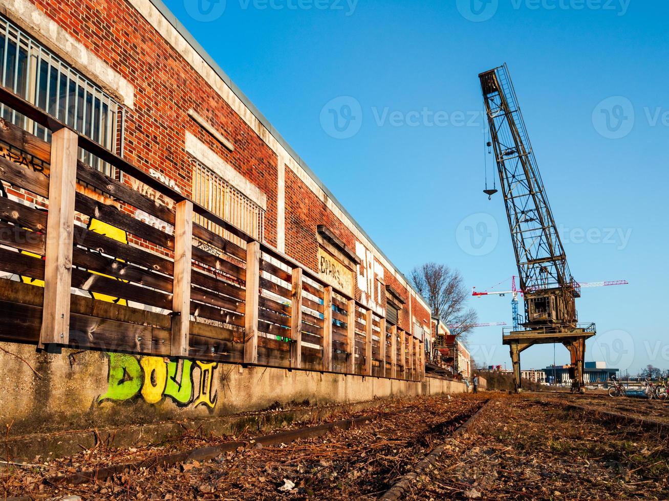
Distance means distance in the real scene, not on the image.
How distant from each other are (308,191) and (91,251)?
1045 cm

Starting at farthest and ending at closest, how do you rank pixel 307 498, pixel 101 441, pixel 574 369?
pixel 574 369, pixel 101 441, pixel 307 498

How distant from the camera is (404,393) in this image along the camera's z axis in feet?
55.3

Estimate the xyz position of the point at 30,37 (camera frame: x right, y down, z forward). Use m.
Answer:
(-3.30, -2.32, 5.87)

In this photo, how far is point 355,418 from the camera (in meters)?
8.16

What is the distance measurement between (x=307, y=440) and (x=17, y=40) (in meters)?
5.35

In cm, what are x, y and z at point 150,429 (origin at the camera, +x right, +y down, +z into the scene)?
(-160, 155, 470)

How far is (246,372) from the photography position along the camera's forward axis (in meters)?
6.56

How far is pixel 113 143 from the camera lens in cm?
702

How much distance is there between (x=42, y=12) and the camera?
596 centimetres

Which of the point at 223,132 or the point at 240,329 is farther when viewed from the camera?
the point at 223,132

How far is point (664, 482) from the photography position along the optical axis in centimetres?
407

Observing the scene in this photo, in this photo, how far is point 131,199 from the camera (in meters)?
4.52

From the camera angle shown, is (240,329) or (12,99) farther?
(240,329)

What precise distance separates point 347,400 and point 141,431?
651 centimetres

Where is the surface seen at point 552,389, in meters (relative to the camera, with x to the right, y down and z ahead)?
(23.46, 14.99, 58.28)

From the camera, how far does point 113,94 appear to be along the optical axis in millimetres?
7012

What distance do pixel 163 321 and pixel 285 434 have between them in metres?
1.96

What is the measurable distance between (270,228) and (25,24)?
636cm

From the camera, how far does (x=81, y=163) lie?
13.0 feet

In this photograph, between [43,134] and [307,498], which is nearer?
[307,498]

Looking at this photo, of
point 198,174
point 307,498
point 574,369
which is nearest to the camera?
point 307,498

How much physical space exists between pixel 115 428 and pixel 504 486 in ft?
9.90
